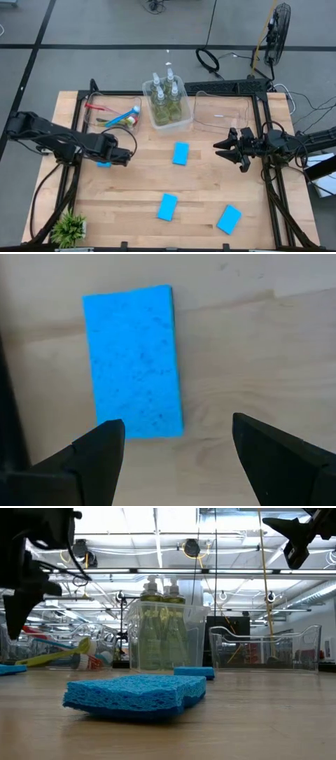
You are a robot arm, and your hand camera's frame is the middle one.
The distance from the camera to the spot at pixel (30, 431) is 195 millimeters.
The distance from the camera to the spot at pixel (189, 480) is 183 millimeters.
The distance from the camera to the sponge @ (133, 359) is 155 millimeters.
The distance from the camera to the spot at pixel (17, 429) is 186 millimeters.
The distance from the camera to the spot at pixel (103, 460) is 75 millimeters.
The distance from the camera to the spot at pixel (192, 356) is 166 millimeters.
